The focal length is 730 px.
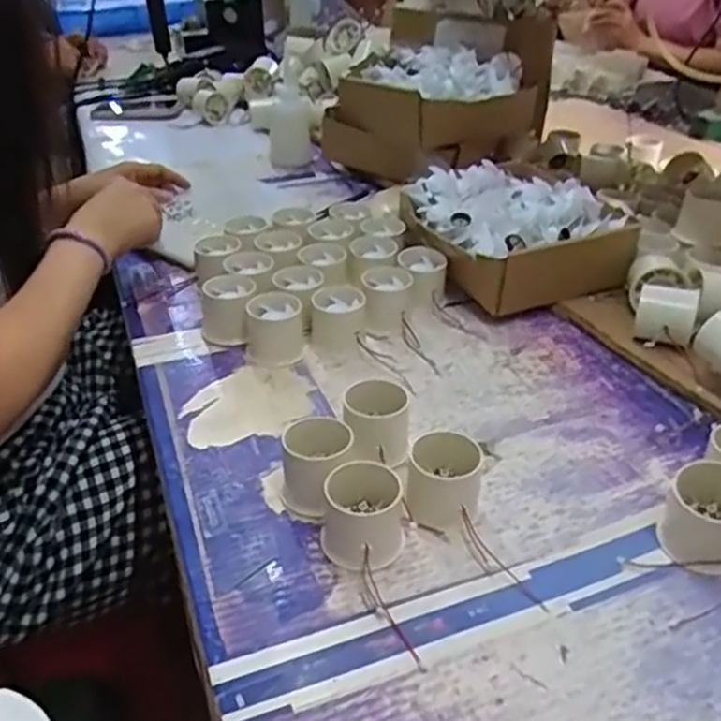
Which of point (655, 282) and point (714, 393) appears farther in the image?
point (655, 282)

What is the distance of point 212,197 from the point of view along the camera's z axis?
3.342 ft

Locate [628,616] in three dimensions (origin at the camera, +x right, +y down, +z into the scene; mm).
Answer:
(166, 158, 450)

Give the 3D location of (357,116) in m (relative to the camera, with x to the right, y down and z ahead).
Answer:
(-0.005, -0.341, 1.018)

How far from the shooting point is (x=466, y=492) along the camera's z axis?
0.504 metres

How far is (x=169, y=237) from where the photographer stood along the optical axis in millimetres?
916

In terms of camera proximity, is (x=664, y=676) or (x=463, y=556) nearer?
(x=664, y=676)

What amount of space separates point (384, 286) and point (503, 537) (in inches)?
12.07

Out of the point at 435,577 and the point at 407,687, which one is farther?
the point at 435,577

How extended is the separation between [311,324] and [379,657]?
0.342 m

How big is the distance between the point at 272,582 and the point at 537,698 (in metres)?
0.176

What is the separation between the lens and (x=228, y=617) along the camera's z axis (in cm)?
45.3

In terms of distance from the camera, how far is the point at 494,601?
18.15 inches

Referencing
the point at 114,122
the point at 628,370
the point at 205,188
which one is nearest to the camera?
the point at 628,370

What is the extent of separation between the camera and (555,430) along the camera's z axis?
602 millimetres

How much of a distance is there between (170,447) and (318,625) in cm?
21.2

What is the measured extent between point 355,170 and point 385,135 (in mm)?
79

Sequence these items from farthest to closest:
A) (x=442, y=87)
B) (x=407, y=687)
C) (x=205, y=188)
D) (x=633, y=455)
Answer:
1. (x=205, y=188)
2. (x=442, y=87)
3. (x=633, y=455)
4. (x=407, y=687)

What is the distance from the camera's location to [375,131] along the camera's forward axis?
102.3cm

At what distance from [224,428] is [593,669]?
13.09 inches

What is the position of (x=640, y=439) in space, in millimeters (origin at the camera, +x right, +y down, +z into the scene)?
(225, 63, 585)

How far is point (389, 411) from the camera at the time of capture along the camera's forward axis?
0.554 meters

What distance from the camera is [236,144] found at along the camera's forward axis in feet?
4.252
